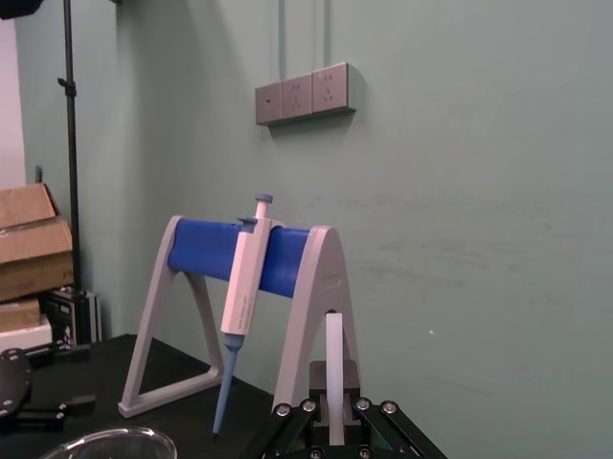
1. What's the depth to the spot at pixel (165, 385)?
60.3 cm.
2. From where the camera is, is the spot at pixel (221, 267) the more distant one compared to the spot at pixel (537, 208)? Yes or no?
No.
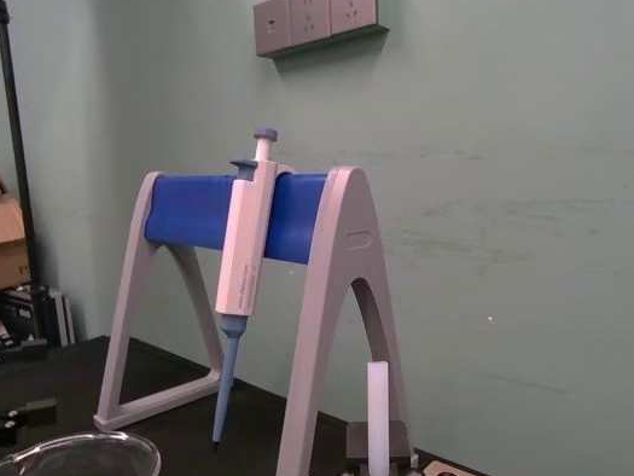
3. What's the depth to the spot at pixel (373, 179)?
77.9 cm.
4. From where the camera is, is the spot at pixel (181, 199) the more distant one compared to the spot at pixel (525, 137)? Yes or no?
No.
